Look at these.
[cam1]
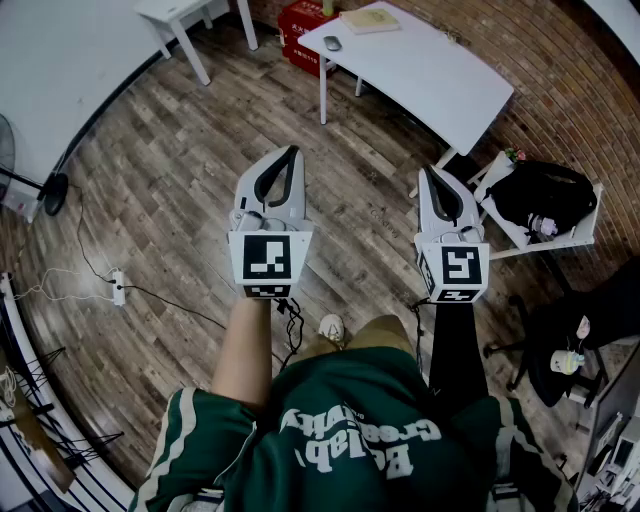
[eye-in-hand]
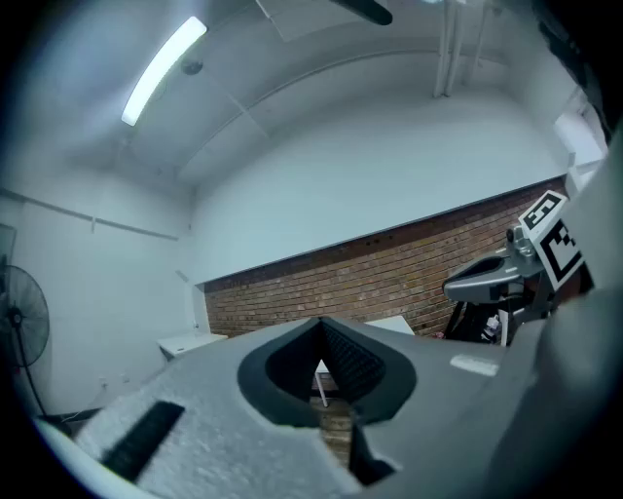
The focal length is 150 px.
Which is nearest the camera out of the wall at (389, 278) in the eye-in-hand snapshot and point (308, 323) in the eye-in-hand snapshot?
Point (308, 323) in the eye-in-hand snapshot.
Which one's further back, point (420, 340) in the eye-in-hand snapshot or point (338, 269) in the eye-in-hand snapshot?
Point (338, 269) in the eye-in-hand snapshot.
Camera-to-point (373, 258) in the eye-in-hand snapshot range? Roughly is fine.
114 cm.
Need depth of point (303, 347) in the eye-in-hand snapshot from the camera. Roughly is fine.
8 cm.
